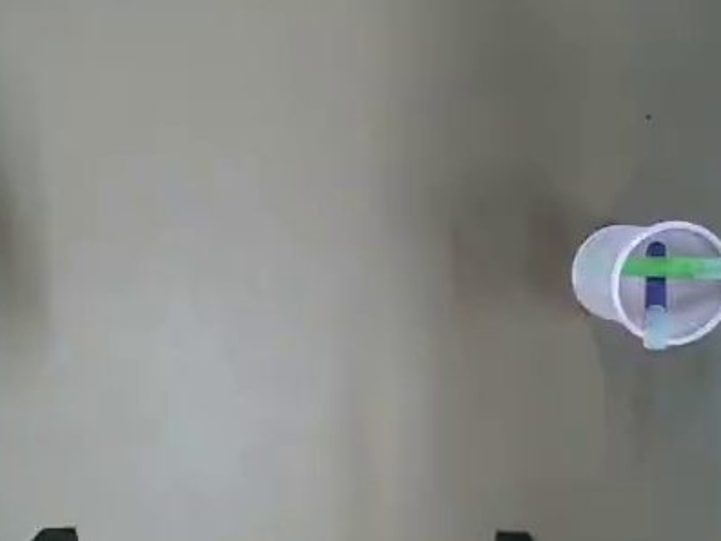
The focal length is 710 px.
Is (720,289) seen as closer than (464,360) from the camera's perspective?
Yes

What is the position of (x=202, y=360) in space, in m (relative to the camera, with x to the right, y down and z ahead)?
(-0.137, 0.078, 0.600)

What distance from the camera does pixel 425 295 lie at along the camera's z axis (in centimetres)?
60.7

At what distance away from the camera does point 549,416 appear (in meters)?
0.623

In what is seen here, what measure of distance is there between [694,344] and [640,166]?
164 mm

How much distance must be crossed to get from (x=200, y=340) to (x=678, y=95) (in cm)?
45.1

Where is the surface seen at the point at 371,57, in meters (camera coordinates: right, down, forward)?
(0.008, -0.174, 0.587)

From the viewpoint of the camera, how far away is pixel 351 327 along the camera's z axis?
60.5cm

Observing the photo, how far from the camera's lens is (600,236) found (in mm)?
596

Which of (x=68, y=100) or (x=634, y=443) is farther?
(x=634, y=443)

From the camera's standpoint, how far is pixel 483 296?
610 millimetres

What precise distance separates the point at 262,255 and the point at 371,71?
176 mm

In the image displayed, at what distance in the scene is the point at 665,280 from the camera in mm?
561

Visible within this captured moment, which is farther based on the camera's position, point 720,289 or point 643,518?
point 643,518

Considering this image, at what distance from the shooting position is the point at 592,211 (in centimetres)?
61.0

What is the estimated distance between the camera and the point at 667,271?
21.01 inches

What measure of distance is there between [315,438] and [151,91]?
1.062 ft
